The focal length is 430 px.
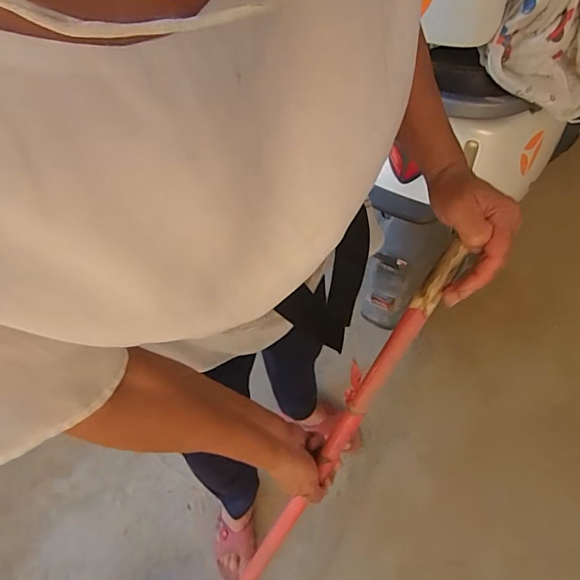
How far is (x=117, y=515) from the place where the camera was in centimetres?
104.2

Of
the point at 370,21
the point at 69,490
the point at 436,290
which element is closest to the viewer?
the point at 370,21

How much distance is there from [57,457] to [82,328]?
1.127m

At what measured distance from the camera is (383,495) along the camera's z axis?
38.81 inches

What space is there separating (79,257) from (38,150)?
4.3 centimetres

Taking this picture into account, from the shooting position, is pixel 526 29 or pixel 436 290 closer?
pixel 436 290

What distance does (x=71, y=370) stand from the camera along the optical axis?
27.4 cm

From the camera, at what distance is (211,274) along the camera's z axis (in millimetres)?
234

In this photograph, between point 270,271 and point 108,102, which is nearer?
point 108,102

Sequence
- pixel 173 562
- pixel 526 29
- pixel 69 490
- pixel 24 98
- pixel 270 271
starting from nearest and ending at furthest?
1. pixel 24 98
2. pixel 270 271
3. pixel 526 29
4. pixel 173 562
5. pixel 69 490

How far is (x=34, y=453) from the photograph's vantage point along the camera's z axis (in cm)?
114.2

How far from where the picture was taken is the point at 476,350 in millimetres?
1182

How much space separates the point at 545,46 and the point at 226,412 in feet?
2.111

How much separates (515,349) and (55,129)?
127.2cm

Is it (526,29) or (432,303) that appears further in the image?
(526,29)

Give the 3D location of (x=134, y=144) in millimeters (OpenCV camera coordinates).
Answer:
(-53, -51, 159)

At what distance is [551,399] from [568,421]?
2.63 inches

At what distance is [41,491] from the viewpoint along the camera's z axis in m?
1.111

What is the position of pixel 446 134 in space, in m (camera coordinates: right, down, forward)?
(0.138, -0.135, 0.357)

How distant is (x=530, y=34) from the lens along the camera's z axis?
1.850ft

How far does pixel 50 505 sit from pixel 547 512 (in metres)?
1.148

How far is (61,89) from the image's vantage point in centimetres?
14.0

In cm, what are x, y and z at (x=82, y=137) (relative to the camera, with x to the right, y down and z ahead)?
(-6.6, -5.0, 15.0)
